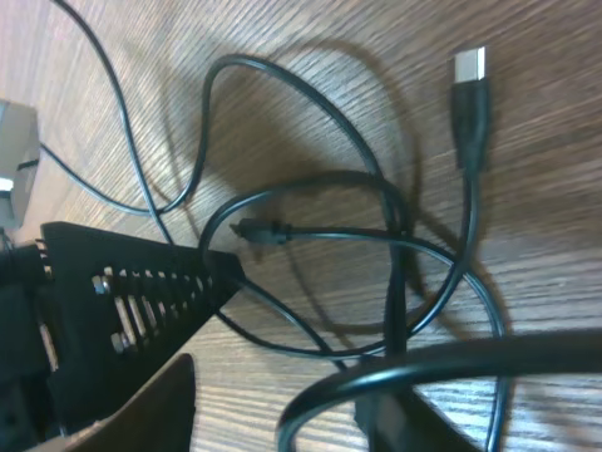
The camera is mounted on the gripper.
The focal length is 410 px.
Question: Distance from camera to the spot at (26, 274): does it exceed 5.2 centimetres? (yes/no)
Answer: yes

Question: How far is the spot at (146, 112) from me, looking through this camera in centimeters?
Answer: 21.8

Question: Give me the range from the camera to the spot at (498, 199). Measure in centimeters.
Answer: 10.7

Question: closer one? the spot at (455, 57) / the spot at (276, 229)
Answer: spot at (455, 57)

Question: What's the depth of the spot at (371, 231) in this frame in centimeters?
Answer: 13.3

